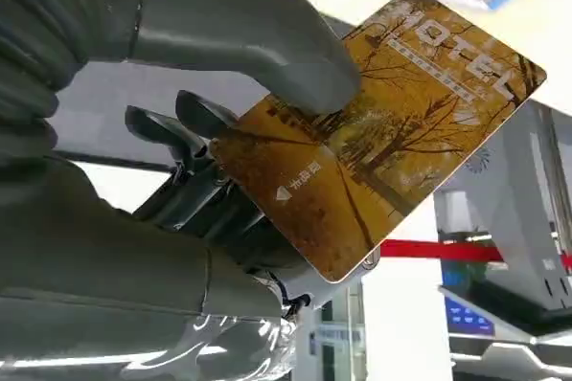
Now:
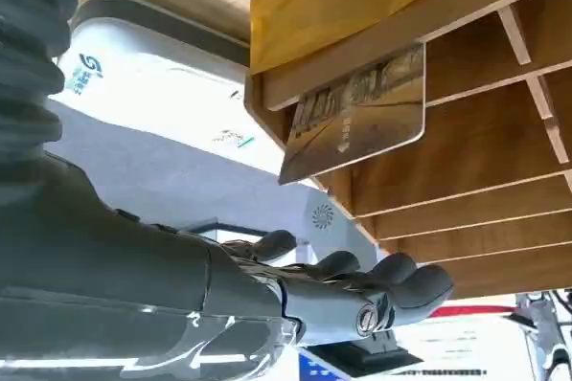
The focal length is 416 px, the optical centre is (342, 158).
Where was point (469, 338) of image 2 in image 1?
out of view
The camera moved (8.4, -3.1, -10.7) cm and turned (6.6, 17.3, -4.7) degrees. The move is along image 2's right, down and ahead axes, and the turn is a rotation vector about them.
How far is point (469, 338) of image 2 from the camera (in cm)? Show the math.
In image 1: out of view, so can't triangulate
Estimated depth ≈ 732.1 cm
